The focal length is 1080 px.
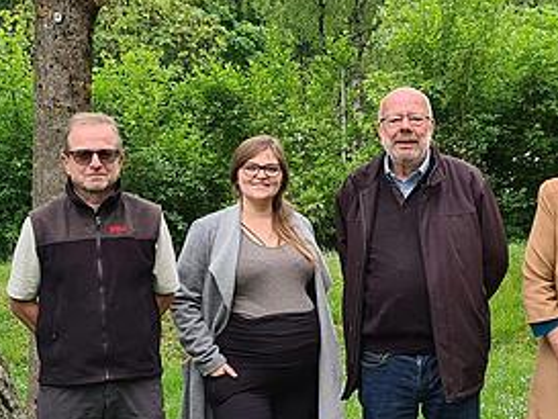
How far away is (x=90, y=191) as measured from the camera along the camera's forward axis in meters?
5.35

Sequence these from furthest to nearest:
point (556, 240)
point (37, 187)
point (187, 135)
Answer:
point (187, 135)
point (37, 187)
point (556, 240)

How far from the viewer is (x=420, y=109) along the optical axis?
531cm

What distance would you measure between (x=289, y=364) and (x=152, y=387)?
2.24ft

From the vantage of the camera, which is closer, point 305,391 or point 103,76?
point 305,391

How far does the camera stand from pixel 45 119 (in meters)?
8.01

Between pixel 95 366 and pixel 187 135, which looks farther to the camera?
pixel 187 135

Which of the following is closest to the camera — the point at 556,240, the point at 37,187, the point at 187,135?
the point at 556,240

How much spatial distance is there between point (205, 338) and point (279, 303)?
1.32ft

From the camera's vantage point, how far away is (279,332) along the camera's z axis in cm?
539

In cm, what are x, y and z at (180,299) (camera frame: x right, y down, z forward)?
(-48, 45, 545)

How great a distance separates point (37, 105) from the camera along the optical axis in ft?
26.5

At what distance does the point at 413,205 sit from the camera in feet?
17.5

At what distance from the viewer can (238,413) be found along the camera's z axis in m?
5.40

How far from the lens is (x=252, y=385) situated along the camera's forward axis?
5408mm

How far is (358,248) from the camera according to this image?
5.35 meters

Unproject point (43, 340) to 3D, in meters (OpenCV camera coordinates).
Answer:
(-1.11, 0.63, 5.31)

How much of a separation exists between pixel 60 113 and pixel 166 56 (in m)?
16.0

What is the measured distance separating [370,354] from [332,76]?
19.0 metres

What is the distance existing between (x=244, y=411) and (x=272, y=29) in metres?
20.4

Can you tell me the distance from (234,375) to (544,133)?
16922mm

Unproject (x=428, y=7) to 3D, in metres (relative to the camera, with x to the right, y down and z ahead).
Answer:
(2.73, -3.68, 19.83)

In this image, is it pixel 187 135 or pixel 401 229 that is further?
pixel 187 135
